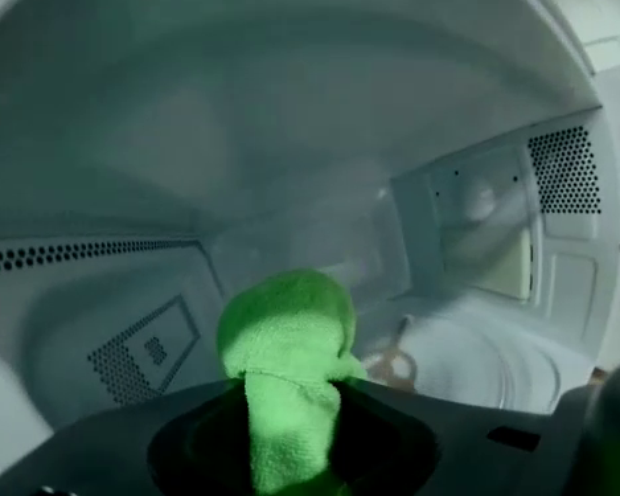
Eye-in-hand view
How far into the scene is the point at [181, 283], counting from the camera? Looks like 18.2 cm.
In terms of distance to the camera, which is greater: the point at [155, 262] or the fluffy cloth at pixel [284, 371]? The point at [155, 262] lies farther out.
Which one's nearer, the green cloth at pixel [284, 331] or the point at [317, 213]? The green cloth at pixel [284, 331] is nearer.
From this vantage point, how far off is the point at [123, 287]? Depth: 10.3 cm.
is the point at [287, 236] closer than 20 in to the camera Yes
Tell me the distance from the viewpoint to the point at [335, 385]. 7.1 cm from the camera.
